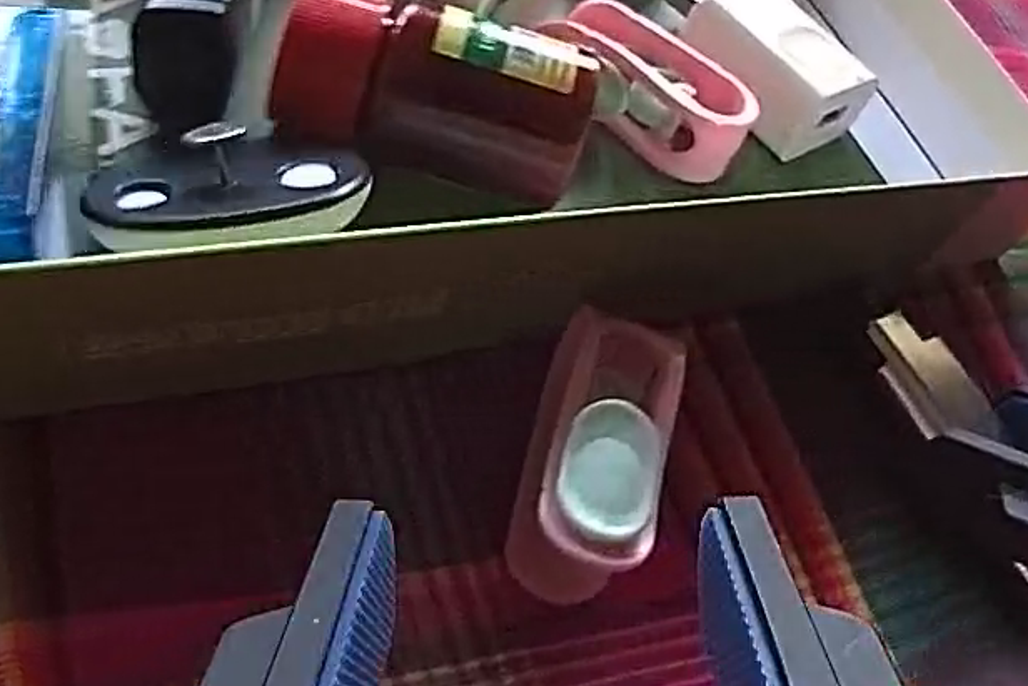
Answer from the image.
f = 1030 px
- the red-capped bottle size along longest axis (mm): 56
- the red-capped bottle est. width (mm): 29
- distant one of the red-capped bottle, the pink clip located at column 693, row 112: pink clip
